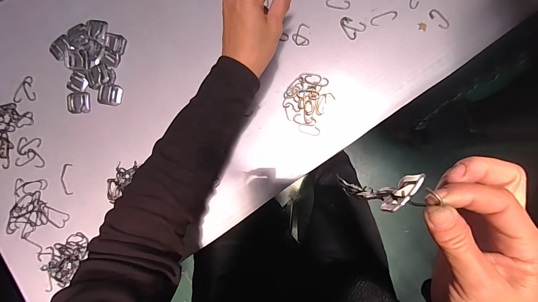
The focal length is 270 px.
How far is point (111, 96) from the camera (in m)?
0.40
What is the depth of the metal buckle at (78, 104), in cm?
40.7
